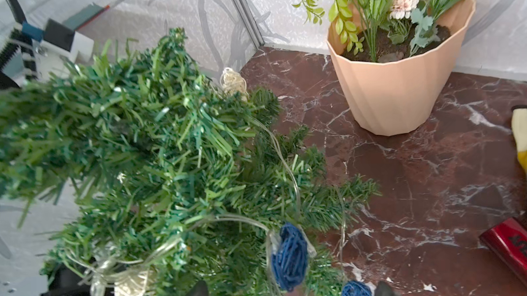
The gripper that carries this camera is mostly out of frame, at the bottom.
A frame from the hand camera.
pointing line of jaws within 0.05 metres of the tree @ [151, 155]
No.
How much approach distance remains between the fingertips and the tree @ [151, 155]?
Roughly 0.078 metres ahead of the tips.
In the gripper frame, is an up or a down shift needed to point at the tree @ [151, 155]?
Move the gripper up.
